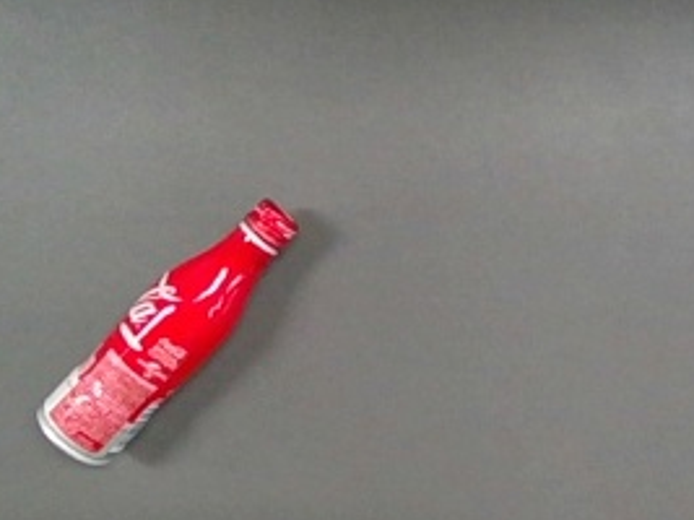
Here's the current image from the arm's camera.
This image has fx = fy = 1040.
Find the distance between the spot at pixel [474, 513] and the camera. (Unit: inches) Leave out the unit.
23.3
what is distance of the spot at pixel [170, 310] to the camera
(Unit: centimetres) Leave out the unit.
56.2
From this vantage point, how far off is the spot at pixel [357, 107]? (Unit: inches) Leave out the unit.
23.1
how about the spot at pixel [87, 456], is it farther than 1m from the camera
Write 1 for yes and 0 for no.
0
